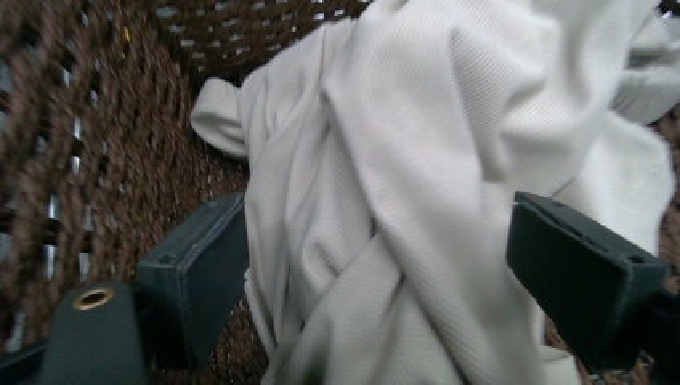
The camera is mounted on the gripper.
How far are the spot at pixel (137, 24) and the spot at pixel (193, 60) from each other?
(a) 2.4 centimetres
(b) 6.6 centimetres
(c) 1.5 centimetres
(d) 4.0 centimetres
(d) 4.0 centimetres

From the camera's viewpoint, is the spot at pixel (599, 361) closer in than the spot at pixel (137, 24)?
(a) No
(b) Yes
(b) Yes

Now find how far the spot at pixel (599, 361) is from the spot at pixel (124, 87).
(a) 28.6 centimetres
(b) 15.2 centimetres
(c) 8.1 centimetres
(b) 15.2 centimetres

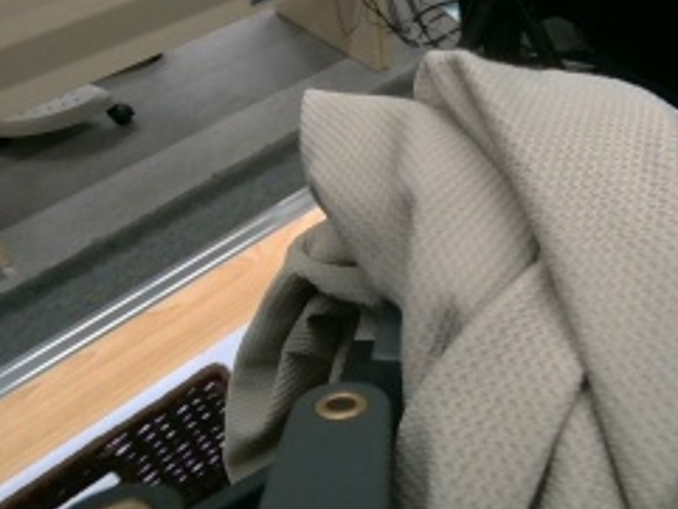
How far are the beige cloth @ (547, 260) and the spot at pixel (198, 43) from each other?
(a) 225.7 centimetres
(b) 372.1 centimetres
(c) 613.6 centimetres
(a) 225.7 centimetres

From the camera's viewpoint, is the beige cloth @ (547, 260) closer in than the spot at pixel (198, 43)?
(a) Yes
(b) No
(a) Yes

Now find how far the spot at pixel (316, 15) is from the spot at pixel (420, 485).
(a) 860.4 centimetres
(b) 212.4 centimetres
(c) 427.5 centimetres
(b) 212.4 centimetres

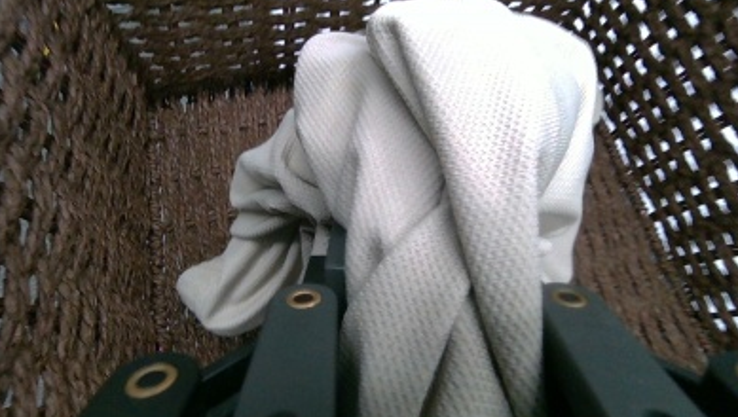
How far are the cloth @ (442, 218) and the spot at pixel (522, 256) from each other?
1.5 centimetres

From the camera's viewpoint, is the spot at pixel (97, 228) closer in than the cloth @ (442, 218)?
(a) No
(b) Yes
(a) No

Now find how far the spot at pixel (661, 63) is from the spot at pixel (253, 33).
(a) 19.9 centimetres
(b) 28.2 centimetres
(a) 19.9 centimetres

